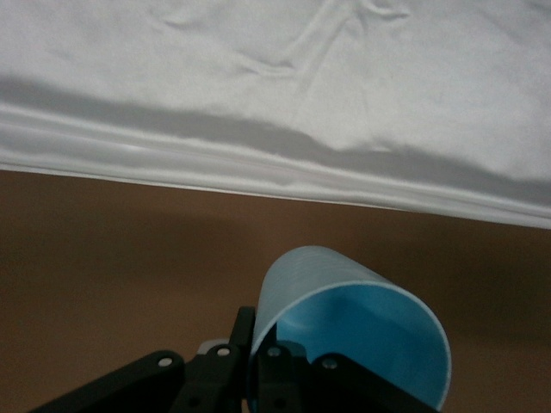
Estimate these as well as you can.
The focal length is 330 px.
Camera-to-spot at <120, 311> range? (in m)
Approximately 0.341 meters
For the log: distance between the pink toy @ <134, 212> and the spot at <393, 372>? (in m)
This photo doesn't show any pink toy.
